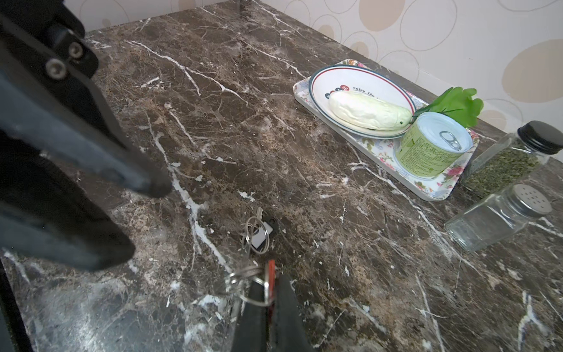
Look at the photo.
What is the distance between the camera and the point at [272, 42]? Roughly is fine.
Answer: 0.52 m
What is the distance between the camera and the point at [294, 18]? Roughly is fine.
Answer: 0.63 m
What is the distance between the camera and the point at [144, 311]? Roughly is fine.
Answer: 0.20 m
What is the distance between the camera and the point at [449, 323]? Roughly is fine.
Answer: 0.24 m
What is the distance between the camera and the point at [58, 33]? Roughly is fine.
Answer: 0.09 m
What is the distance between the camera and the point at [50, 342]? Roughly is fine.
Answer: 0.18 m
